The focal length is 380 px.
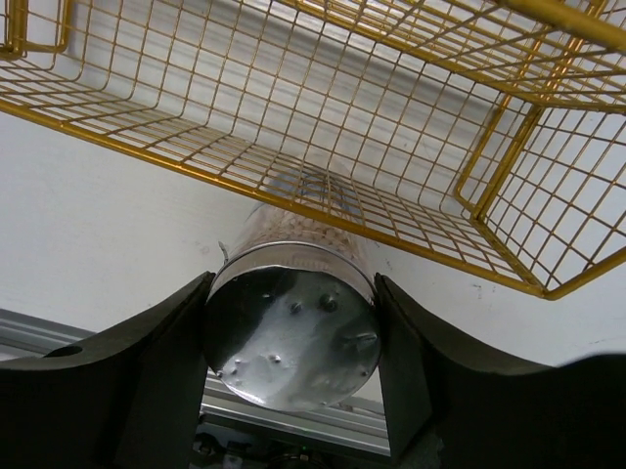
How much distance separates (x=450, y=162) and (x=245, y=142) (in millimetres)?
128

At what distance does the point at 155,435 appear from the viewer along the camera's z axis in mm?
71

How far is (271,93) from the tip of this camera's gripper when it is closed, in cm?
12.9

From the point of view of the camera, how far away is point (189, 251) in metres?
0.273

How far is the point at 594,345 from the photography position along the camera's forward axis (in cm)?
29.2

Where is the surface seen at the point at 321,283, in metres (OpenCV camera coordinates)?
(0.002, 0.012, 0.109)

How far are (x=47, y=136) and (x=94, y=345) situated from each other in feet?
0.749

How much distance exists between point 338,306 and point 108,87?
20.9cm

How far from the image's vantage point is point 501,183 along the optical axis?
202 mm

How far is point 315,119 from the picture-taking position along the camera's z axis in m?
0.231

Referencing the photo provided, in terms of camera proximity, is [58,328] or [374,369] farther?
[58,328]

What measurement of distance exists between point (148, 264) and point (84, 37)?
148mm

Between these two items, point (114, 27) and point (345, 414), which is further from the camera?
point (345, 414)

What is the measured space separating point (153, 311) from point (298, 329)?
0.134 feet

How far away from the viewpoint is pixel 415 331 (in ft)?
0.291

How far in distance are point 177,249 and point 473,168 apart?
0.207 metres

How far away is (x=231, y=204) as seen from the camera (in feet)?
0.844

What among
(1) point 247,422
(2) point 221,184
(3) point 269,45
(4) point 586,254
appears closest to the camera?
(2) point 221,184

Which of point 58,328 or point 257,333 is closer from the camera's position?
point 257,333

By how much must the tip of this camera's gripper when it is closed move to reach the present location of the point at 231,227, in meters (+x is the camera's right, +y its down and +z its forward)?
(-0.050, -0.026, 0.115)

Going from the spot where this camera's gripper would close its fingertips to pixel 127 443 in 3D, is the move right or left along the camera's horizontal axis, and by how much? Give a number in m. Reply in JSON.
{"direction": "left", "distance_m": 0.026}

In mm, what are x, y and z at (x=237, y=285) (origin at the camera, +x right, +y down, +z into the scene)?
(-22, 13, 110)

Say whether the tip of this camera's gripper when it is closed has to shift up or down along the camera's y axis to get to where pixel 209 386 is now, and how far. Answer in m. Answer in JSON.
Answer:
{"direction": "down", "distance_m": 0.025}

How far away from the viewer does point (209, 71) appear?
0.731 feet

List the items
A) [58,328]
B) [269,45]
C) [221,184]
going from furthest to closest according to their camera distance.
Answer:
[58,328], [269,45], [221,184]

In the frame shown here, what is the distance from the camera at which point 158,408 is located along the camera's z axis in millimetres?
73

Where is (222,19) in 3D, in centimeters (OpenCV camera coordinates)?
(-5.0, -12.3, 21.0)
